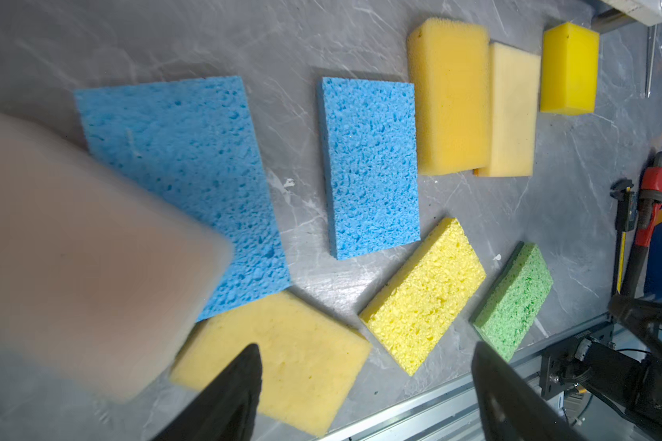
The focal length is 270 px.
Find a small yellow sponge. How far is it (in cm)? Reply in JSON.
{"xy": [410, 314], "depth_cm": 23.2}
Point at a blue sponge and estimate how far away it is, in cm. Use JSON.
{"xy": [368, 131], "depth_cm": 19.6}
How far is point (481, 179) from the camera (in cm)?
28.2
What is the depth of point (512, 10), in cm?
28.0
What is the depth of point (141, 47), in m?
0.145
